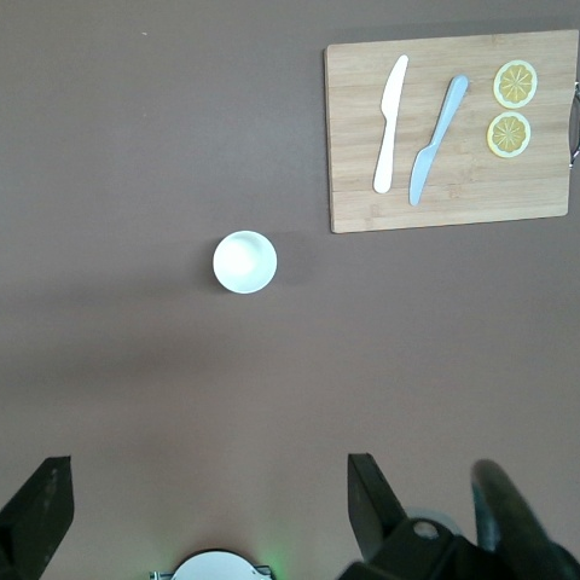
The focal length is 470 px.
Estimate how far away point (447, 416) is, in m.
0.698
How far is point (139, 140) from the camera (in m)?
0.611
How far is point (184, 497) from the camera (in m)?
0.701
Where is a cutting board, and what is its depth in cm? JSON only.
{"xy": [475, 186], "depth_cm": 62.9}
